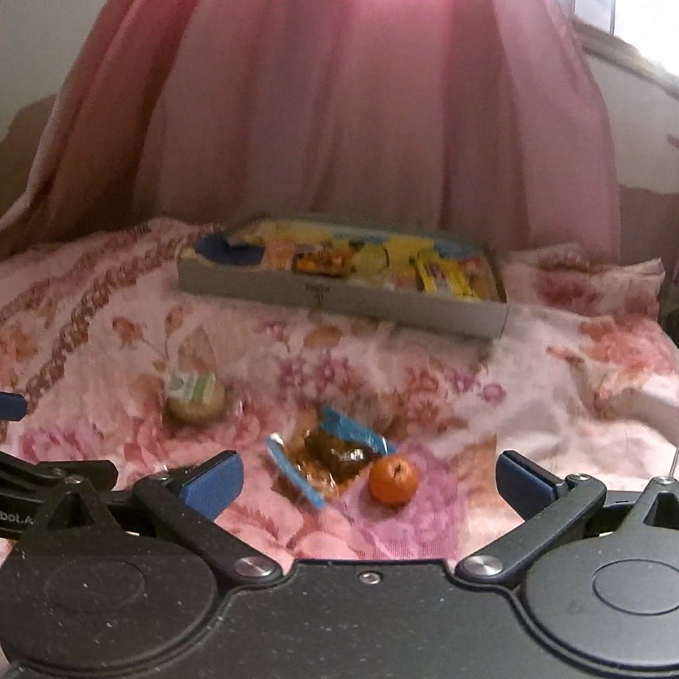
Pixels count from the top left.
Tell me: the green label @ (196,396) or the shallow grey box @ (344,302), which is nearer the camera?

the green label

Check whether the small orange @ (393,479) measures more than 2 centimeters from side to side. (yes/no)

yes

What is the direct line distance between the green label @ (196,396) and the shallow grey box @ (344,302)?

approx. 16.3 centimeters

